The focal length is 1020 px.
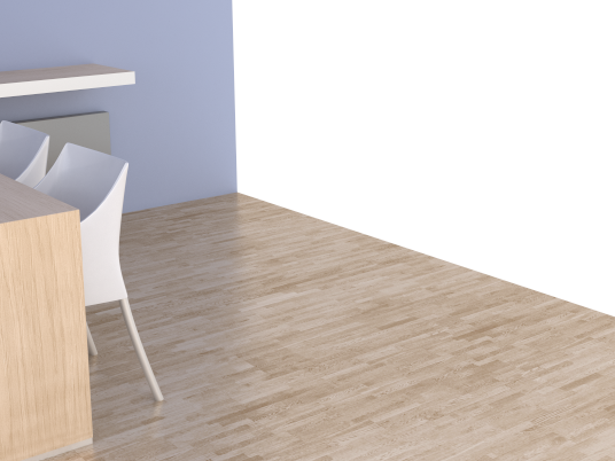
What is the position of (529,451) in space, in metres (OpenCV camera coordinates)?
(0.64, 0.64, 3.00)

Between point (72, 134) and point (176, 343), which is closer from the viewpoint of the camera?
point (176, 343)

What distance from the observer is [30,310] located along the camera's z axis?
286 centimetres

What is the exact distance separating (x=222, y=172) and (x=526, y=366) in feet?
9.26

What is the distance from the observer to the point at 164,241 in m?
5.10

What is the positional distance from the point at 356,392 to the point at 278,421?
0.32 metres

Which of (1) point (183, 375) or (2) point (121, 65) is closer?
(1) point (183, 375)

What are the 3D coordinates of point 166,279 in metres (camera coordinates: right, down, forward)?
(-0.62, 0.21, 4.53)

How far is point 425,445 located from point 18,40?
3.12m

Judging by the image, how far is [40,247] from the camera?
2835 millimetres

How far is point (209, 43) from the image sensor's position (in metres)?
5.73

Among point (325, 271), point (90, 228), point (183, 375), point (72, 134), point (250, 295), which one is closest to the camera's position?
point (90, 228)

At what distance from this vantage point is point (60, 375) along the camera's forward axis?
296cm

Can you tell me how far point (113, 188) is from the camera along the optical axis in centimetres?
311

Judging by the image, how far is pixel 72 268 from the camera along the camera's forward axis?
2.91 meters

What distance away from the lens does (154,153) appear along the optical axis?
5665mm

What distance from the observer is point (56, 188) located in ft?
11.4

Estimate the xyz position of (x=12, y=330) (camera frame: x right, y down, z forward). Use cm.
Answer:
(-82, 28, 284)

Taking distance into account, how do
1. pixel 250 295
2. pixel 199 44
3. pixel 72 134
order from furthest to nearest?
pixel 199 44 > pixel 72 134 > pixel 250 295

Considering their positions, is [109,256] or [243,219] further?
[243,219]

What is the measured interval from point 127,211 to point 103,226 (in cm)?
255

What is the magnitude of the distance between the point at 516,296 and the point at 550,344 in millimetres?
517

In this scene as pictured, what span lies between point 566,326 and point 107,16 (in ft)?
9.47
